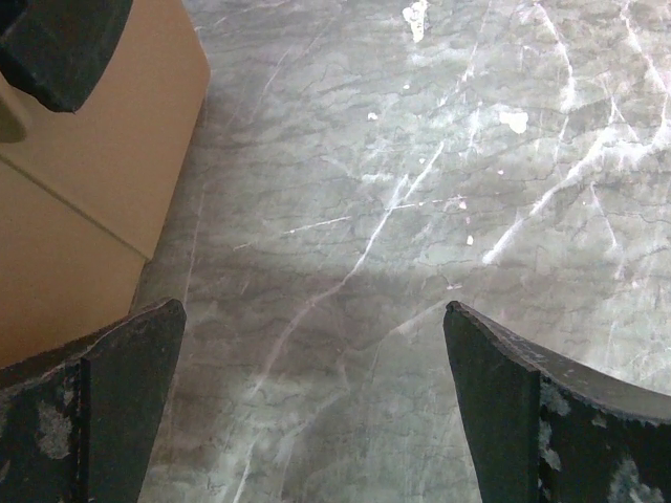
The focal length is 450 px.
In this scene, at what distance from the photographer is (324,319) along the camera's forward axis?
0.582 feet

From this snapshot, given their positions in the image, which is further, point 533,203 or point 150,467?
point 533,203

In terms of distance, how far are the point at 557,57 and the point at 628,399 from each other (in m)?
0.191

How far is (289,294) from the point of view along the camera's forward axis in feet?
0.600

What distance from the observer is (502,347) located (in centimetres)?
10.0

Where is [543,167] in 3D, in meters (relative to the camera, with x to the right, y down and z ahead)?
(0.088, -0.036, 0.191)

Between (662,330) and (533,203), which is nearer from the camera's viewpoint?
(662,330)

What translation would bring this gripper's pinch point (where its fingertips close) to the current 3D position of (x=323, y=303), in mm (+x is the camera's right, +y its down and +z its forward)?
(3, 2, 31)

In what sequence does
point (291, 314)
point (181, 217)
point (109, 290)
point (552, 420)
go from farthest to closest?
point (181, 217) → point (291, 314) → point (109, 290) → point (552, 420)

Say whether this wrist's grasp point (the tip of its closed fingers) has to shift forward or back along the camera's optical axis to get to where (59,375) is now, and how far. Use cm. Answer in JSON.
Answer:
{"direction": "back", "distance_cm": 6.7}

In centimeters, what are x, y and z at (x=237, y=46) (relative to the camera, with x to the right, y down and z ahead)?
(-5.2, -10.9, 23.9)

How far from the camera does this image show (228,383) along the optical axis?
0.172 m

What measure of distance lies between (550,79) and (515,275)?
3.86 inches

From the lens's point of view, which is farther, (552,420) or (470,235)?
(470,235)

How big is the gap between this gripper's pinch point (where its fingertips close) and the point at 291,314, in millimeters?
33

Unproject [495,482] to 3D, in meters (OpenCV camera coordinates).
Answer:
(0.037, 0.053, 0.103)

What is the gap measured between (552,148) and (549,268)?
0.055 m

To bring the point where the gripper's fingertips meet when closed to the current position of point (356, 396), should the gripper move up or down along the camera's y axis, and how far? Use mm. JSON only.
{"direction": "down", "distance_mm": 35}

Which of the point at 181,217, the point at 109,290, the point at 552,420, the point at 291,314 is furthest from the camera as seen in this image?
the point at 181,217

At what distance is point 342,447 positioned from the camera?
0.521ft

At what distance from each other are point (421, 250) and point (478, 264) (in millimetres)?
23

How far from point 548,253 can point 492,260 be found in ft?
0.072

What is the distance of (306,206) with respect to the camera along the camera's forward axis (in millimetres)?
197

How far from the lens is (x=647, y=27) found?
0.692 ft

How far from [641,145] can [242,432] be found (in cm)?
19.8

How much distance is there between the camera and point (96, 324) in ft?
0.489

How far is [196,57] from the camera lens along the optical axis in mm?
204
